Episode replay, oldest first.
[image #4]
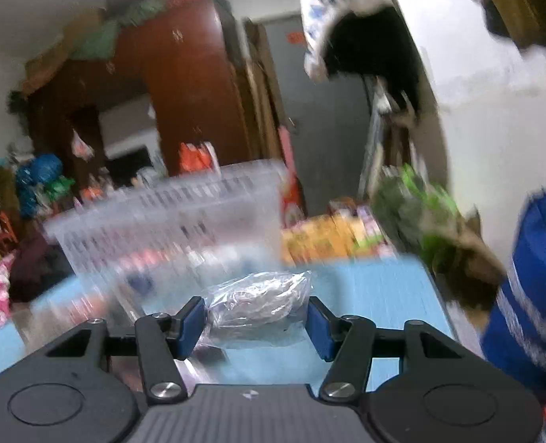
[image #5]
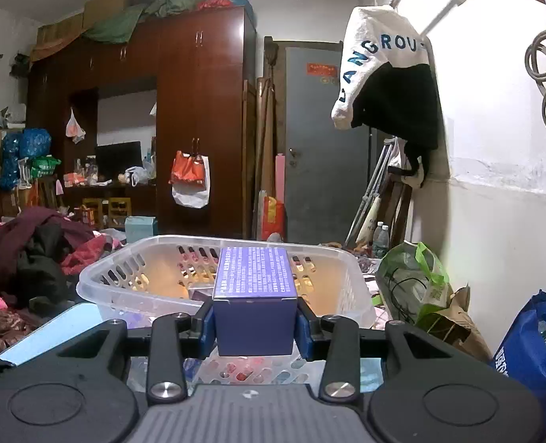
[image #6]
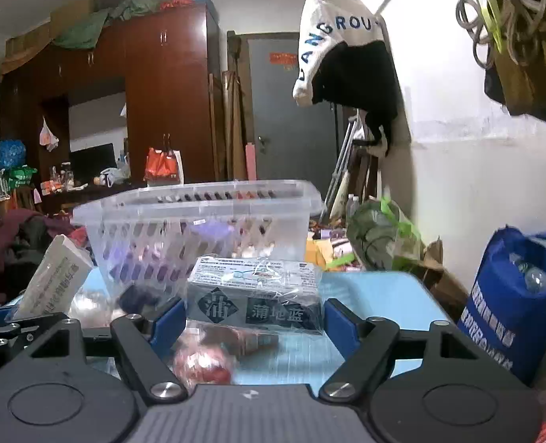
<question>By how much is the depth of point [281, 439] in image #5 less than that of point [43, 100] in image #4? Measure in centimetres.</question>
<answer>249</answer>
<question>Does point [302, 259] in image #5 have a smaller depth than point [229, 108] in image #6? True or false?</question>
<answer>True.</answer>
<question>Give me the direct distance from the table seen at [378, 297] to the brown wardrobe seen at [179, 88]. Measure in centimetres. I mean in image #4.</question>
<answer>257</answer>
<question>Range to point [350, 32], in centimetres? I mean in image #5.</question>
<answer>105</answer>
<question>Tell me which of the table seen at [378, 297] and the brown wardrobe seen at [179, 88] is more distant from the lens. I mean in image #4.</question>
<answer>brown wardrobe</answer>
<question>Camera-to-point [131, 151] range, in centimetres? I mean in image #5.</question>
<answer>275</answer>
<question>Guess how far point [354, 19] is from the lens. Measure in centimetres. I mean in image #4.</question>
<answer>100</answer>
